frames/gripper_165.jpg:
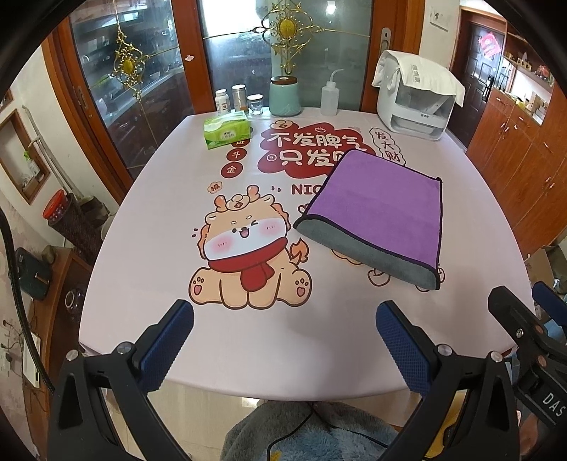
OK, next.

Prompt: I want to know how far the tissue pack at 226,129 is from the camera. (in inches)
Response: 21 inches

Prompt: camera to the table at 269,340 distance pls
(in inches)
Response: 12 inches

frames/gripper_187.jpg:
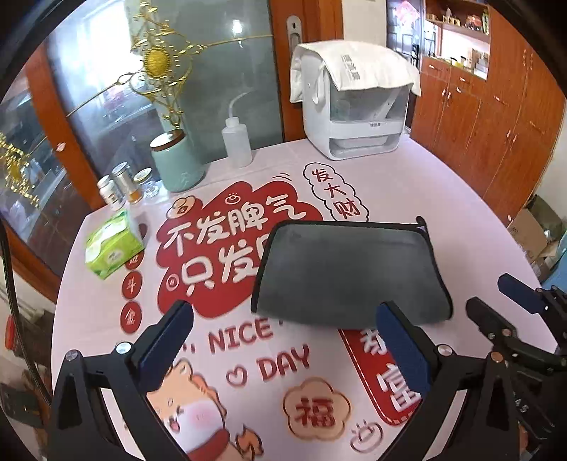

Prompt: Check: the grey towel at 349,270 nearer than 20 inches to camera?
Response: yes

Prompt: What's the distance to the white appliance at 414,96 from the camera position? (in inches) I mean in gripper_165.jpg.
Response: 20 inches

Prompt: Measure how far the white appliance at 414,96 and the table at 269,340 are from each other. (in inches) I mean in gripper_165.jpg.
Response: 31 inches

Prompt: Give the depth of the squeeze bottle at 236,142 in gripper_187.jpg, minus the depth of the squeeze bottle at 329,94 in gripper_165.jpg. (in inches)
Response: -5 inches

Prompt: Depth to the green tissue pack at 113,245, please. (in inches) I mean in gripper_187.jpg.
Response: 13 inches

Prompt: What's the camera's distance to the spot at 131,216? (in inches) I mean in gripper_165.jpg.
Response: 18 inches

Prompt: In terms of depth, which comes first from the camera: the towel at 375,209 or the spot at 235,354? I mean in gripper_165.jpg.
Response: the spot at 235,354

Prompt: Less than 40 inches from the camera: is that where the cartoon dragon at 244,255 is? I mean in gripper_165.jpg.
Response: yes

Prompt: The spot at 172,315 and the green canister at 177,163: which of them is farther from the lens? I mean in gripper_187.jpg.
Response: the green canister at 177,163

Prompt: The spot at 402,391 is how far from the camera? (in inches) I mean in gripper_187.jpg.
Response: 8 inches

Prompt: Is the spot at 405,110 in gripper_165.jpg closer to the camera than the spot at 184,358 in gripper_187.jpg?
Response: no

